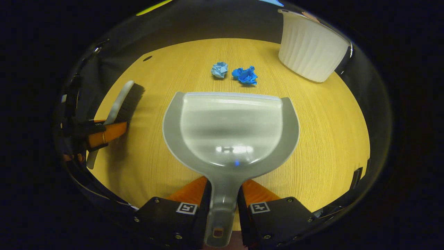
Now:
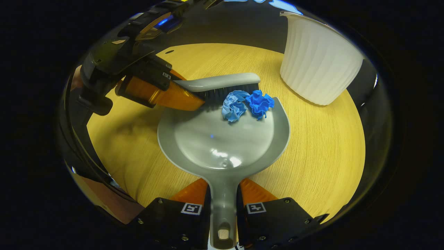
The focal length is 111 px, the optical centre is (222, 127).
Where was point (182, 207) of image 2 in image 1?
on the gripper
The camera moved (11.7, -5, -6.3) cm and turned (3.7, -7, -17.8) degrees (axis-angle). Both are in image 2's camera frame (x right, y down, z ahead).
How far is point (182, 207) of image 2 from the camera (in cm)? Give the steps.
Match in image 1: it moves with the camera, so can't triangulate
Depth: about 6.4 cm
